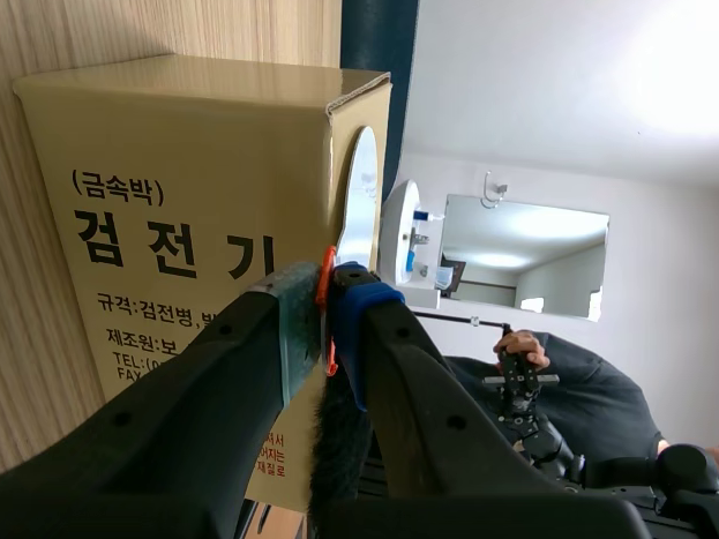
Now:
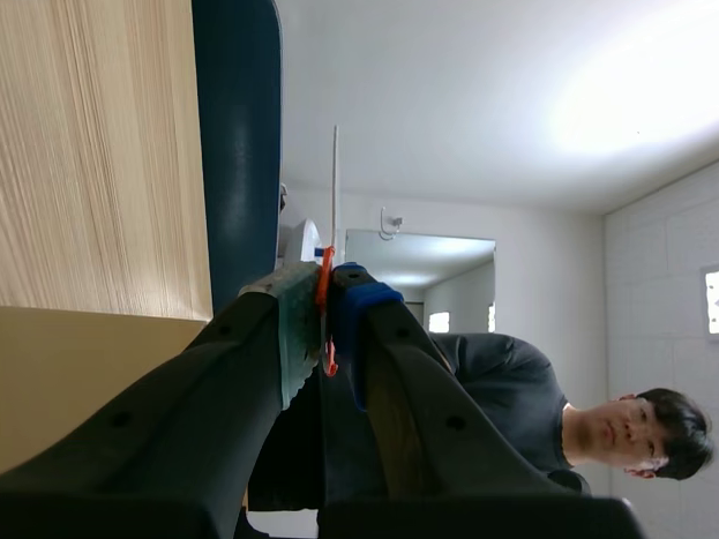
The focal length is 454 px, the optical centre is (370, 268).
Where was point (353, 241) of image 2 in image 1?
[453, 208]
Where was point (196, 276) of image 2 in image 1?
hidden
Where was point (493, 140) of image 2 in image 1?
[622, 99]
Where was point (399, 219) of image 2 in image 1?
[504, 187]
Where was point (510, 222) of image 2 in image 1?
[629, 198]
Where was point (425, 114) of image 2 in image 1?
[548, 67]
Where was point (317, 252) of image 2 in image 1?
[417, 214]
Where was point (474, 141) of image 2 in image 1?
[600, 100]
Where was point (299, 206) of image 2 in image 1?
[402, 168]
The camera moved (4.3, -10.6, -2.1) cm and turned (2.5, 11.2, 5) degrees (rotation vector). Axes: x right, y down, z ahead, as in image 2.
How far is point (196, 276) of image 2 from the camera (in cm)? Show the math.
Match in image 1: hidden, so can't triangulate
Depth by eye ≈ 51.9 cm
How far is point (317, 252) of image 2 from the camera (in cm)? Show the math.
Match in image 1: (417, 214)
Lens distortion: small
With the camera's turn undone = (417, 214) rotated by (-2.5, -11.2, -5) degrees = (324, 234)
Shift in y = 234 - 252 = -18 px
Pixels from centre = 234 - 268 = -34 px
Depth = (focal length * move down - pixels from centre * move ahead) / shift = (454 * (-10.6) - (-34) * (-2.1)) / (-18) = (-4812.4 - 71.4) / (-18) = -4883.8 / (-18) = 271.3 cm
